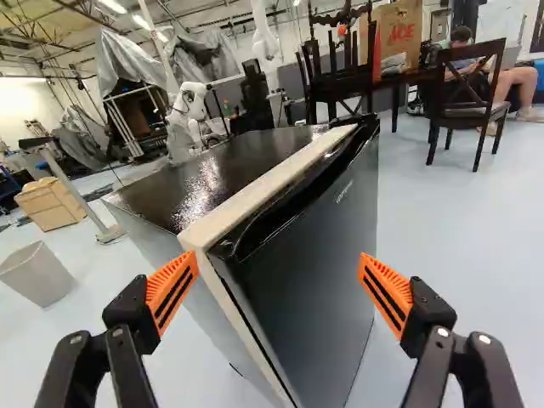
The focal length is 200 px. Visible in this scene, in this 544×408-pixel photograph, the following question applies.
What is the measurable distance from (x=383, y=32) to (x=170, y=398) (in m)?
3.108

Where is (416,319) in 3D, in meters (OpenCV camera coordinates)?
(0.074, 0.058, 0.110)

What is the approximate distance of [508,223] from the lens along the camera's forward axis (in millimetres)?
1105

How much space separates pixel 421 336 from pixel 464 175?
2065 mm

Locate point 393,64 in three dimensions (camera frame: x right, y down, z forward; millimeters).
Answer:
(1090, -1445, 1943)

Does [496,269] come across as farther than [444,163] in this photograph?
No

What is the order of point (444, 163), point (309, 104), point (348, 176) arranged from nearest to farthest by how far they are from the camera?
1. point (348, 176)
2. point (444, 163)
3. point (309, 104)

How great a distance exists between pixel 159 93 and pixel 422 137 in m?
4.814

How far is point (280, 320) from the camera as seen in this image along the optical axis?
256 millimetres

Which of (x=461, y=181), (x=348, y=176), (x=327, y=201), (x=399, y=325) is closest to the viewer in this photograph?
(x=399, y=325)

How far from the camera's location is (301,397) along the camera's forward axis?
0.357 metres

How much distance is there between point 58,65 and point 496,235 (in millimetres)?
9012

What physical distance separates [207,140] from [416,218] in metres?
2.251

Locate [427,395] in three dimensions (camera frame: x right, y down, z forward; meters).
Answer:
(0.057, 0.072, 0.077)

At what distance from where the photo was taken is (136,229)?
0.335m

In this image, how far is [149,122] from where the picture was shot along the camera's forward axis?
4.713 m

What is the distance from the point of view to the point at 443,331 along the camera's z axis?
0.105 m

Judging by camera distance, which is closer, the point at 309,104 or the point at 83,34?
the point at 309,104

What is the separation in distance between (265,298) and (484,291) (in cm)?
109.8

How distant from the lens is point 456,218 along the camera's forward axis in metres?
1.231

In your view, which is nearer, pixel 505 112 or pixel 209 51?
pixel 505 112

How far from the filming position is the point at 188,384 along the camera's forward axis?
792 mm

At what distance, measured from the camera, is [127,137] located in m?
4.597
